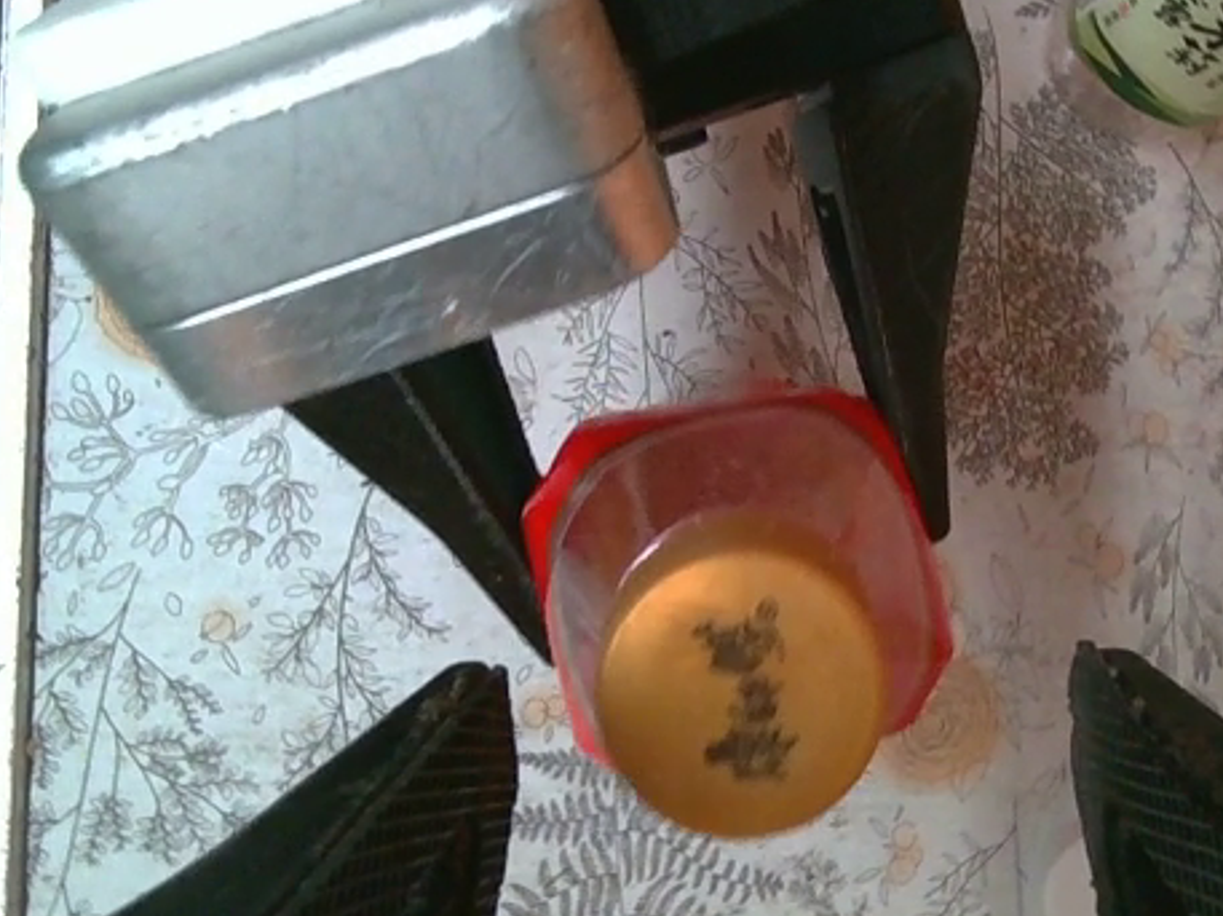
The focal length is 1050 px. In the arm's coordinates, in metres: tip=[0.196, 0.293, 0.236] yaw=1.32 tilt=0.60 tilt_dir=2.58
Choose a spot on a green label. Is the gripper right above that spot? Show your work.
Green label: at (1197, 25)
Where the gripper would land: (790, 703)
Offset right in the image ≈ 0.144 m
Offset up in the image ≈ 0.135 m
Image right, in the arm's axes = (cos(yaw), sin(yaw)) = (cos(1.32), sin(1.32)) = (0.248, 0.969)
Image up, in the arm's axes = (-sin(yaw), cos(yaw)) = (-0.969, 0.248)
Move = offset right × image right + offset up × image up = 0.144 × (0.248, 0.969) + 0.135 × (-0.969, 0.248) = (-0.095, 0.173) m
New position = tip + move = (0.196, 0.293) + (-0.095, 0.173) = (0.101, 0.466) m
Length of the move = √((-0.095)² + 0.173²) = 0.197 m
Lined up (within 0.02 m)? 0.197 ≥ 0.02, so no
